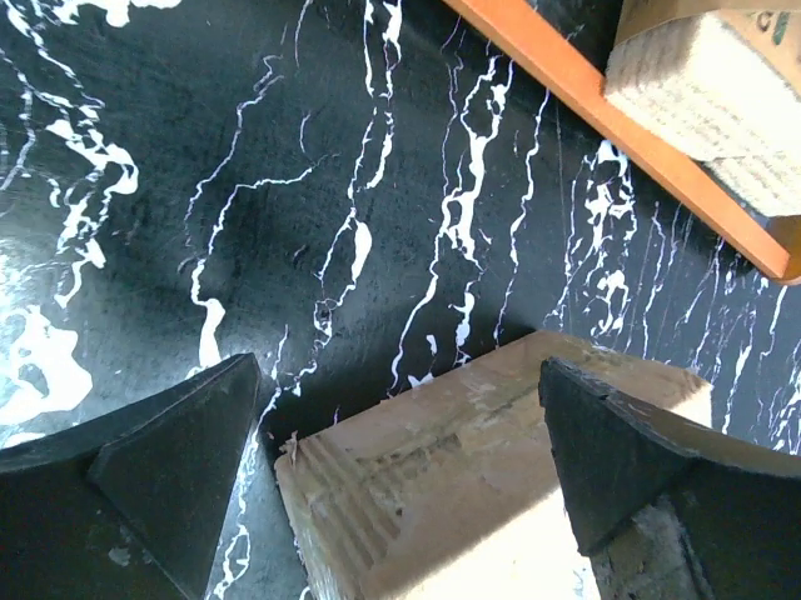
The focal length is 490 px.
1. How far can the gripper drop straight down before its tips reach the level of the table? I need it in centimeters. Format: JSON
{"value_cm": 8.2}
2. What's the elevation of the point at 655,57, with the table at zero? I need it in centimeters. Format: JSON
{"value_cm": 5.3}
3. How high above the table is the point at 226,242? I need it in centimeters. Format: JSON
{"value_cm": 0.0}
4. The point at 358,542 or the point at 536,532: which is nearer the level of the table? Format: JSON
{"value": "point at 358,542"}
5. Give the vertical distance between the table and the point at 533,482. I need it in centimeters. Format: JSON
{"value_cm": 9.8}
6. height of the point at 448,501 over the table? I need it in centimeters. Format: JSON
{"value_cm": 8.6}
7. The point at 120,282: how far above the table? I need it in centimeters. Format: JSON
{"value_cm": 0.0}
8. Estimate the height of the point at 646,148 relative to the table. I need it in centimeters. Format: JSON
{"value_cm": 2.5}
